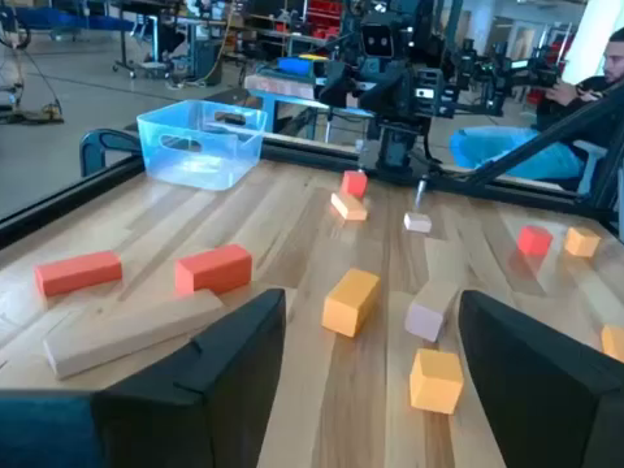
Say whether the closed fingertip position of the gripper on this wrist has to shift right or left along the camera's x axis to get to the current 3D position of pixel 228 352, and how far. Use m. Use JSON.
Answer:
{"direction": "left", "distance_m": 0.032}

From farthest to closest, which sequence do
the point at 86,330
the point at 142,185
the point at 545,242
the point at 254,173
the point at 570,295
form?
the point at 254,173
the point at 142,185
the point at 545,242
the point at 570,295
the point at 86,330

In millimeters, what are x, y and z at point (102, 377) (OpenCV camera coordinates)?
(-139, 96, 288)

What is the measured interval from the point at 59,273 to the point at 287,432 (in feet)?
0.78

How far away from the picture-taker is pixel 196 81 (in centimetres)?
430.8

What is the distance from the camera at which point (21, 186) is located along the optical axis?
2.51 meters

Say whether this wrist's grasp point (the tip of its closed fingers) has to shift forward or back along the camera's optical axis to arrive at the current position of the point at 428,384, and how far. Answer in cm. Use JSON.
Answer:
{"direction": "forward", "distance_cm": 17.1}

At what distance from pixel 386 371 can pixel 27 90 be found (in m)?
4.57

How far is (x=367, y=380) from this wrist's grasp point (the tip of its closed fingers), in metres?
0.22

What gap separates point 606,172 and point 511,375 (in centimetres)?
76.0

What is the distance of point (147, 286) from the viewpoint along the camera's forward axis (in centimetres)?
38.3

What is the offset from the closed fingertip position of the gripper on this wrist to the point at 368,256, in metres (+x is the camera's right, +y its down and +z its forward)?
(0.048, 0.006, 0.372)

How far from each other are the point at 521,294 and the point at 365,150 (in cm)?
43.7

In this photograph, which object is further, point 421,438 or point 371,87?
point 371,87

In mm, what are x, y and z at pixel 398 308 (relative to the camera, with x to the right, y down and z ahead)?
(83, 71, 397)

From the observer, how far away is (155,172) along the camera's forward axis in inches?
23.88

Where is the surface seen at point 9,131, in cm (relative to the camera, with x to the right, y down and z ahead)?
(-221.8, -75.1, 325.0)

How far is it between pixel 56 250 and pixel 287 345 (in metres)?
0.25

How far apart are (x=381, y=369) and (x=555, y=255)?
36.1 centimetres

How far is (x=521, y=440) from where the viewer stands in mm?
77

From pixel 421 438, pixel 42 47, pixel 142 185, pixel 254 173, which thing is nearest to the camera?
pixel 421 438

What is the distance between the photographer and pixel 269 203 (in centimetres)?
58.1

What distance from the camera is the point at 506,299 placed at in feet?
1.42

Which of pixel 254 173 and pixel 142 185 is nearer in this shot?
pixel 142 185

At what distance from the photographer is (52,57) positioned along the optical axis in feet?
14.79

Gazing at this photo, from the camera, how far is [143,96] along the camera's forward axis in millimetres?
4202

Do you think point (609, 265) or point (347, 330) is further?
point (609, 265)
